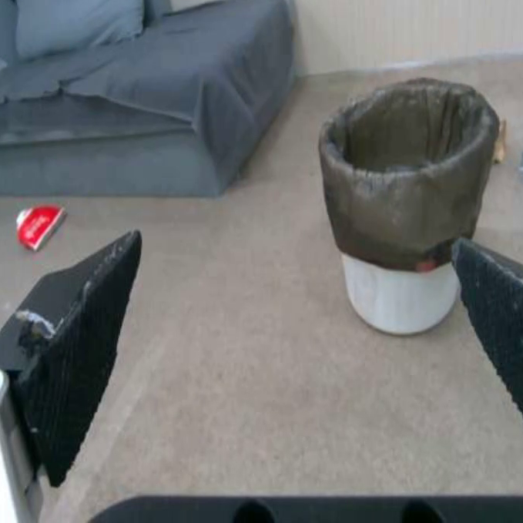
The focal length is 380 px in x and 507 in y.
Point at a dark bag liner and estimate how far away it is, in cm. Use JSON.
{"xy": [407, 152], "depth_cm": 72.1}
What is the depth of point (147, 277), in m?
0.92
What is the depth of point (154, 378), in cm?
70.3
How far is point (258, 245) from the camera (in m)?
0.92
